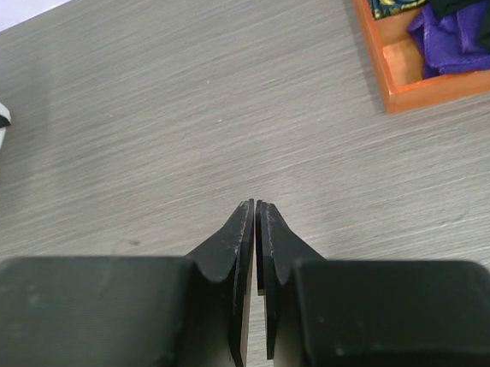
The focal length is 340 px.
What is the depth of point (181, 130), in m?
0.442
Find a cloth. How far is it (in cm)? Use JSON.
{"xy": [450, 49], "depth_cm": 31.3}
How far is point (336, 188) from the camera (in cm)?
36.3
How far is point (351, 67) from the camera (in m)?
0.401
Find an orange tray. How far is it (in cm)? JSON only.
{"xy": [396, 59], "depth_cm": 38.2}
